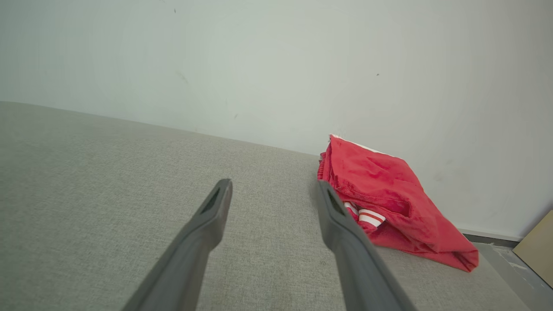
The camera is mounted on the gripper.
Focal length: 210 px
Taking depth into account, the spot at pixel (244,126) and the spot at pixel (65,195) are 47 centimetres apart.
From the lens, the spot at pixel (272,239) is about 24 centimetres away.
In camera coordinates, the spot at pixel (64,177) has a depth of 27 centimetres.
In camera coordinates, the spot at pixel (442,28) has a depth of 53 centimetres.
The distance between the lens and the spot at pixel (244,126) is 67 centimetres.
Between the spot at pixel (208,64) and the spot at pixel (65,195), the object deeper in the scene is the spot at pixel (208,64).
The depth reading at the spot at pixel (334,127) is 66 centimetres.
